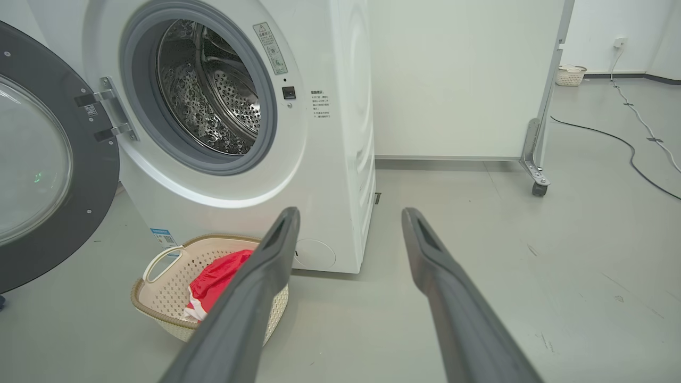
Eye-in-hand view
Prompt: Is the spot at x=341, y=82 out past 70 cm from the camera? Return a boolean.
Response: false

Prompt: How much distance separates the camera from the spot at x=556, y=248? Roughly is fine.
Response: 70 cm

Prompt: How far off is the spot at x=136, y=217 from whoever took this picture? Roughly is fine.
Response: 108 cm

Prompt: Given the spot at x=329, y=65 and the spot at x=557, y=260, return the one farther from the camera.
Response: the spot at x=557, y=260

Prompt: The spot at x=102, y=24 and the spot at x=461, y=167: which one is nearer to the camera?
Response: the spot at x=102, y=24

Prompt: Estimate the real-world distance between the spot at x=461, y=167 and the spot at x=136, y=217. Roughly is fine.
Response: 142 cm

Prompt: What's the straight distance from the spot at x=102, y=24 over to the spot at x=341, y=82? Roughly is fine.
Response: 46 cm

